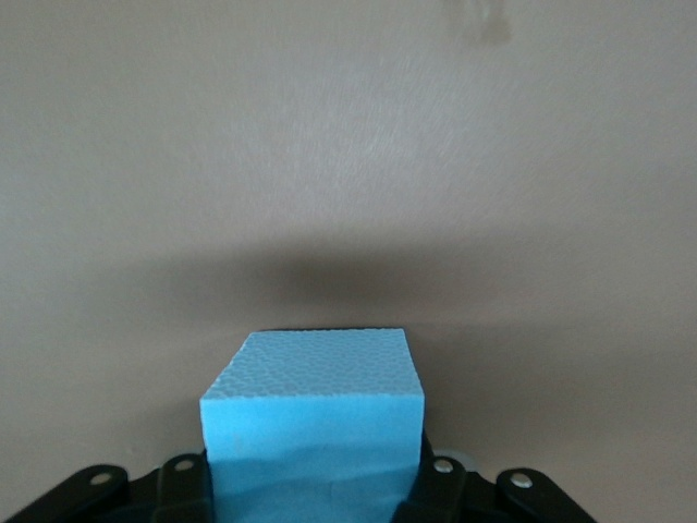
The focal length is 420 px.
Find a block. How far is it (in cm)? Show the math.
Pixel: (313, 414)
Edge pixels: (203, 426), (422, 426)
Apparent size = 422 - 203 = 219 px
Real size ≈ 5.9 cm
Distance = focal length * real size / apparent size = 420 * 5.9 / 219 = 11.3 cm
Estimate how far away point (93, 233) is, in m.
0.164
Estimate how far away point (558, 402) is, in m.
0.175
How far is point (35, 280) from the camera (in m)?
0.167
